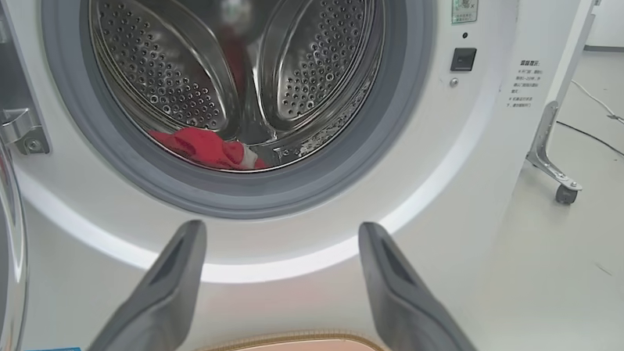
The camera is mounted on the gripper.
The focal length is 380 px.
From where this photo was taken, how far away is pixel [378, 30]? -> 343 mm
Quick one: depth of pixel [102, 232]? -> 359 mm
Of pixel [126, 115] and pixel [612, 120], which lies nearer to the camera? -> pixel [126, 115]
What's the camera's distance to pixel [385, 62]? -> 352 mm
